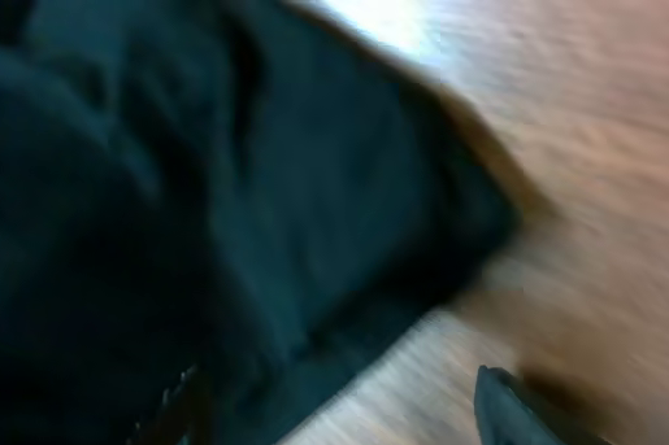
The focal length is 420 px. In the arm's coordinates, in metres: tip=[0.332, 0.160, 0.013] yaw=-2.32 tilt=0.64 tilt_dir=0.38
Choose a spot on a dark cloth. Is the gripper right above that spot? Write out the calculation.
Dark cloth: pixel (222, 203)
Where the gripper would land: (405, 345)
Gap right in the picture ≈ -0.062 m
Gap up in the picture ≈ 0.036 m
Picture right, in the arm's axes = (cos(yaw), sin(yaw)) = (cos(-2.32), sin(-2.32)) = (-0.681, -0.732)
Picture up, in the arm's axes = (-sin(yaw), cos(yaw)) = (0.732, -0.681)
Move = gap right × picture right + gap up × picture up = -0.062 × (-0.681, -0.732) + 0.036 × (0.732, -0.681) = (0.069, 0.021) m
New position = tip + move = (0.332, 0.160) + (0.069, 0.021) = (0.401, 0.181) m
Distance to move = √(0.069² + 0.021²) = 0.072 m
Lined up (within 0.02 m)? 0.072 ≥ 0.02, so no
